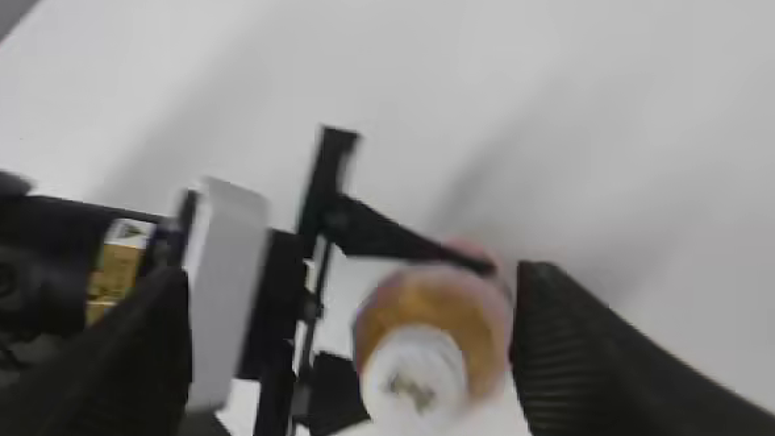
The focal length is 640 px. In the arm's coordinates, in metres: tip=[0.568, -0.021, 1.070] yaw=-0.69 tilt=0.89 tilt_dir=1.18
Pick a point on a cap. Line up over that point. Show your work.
Cap: at (416, 382)
Going straight down, the gripper lands at: (444, 368)
Offset right in the image ≈ -0.009 m
Offset up in the image ≈ -0.003 m
Image right, in the arm's axes = (cos(yaw), sin(yaw)) = (cos(-0.69), sin(-0.69)) = (0.771, -0.637)
Image up, in the arm's axes = (-sin(yaw), cos(yaw)) = (0.637, 0.771)
Move = offset right · image right + offset up · image up = -0.009 · (0.771, -0.637) + (-0.003) · (0.637, 0.771) = (-0.009, 0.003) m
New position = tip + move = (0.568, -0.021) + (-0.009, 0.003) = (0.559, -0.018) m
Distance to move = √((-0.009)² + 0.003²) = 0.009 m
Already lined up (within 0.02 m)? 0.009 < 0.02, so yes
